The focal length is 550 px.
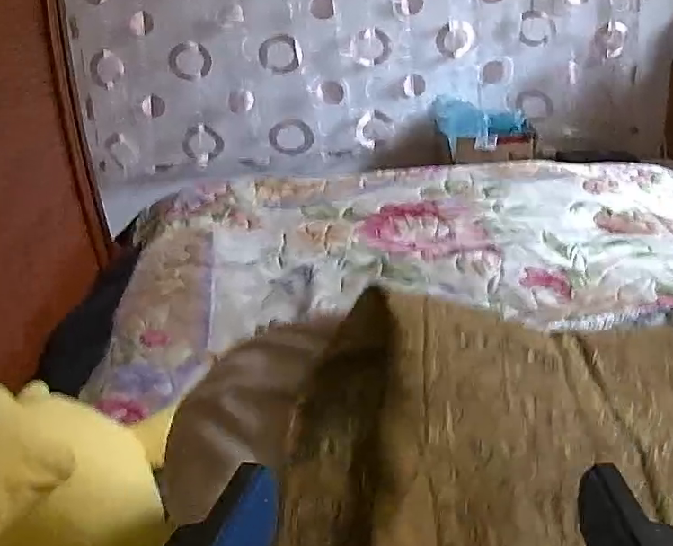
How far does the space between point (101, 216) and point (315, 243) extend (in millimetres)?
485

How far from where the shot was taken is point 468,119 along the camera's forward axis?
1.922 meters

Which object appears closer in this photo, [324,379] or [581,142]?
[324,379]

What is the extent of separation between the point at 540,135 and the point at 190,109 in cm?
132.6

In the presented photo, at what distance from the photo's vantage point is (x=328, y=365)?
0.290m

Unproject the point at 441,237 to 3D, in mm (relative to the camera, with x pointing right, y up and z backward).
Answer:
(205, 71, -1086)

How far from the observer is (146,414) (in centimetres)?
63.1

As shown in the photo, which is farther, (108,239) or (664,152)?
(664,152)

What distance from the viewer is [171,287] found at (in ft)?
3.009

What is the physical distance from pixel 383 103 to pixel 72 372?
153.9cm

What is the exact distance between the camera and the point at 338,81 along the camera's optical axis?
6.327 feet

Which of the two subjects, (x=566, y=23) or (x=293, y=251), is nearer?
(x=293, y=251)

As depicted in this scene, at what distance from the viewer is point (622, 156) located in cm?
201.4

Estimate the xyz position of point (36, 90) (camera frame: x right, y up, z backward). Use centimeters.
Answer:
(-55.0, 33.8, -86.6)

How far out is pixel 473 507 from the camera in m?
0.204

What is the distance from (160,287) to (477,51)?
1.523 m

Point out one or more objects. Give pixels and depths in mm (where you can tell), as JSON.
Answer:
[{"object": "olive-gold patterned garment", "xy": [621, 453]}, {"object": "yellow plush toy", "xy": [28, 479], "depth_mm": 362}, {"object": "floral quilt", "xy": [486, 236], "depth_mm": 1083}]

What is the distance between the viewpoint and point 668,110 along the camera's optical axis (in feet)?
6.530
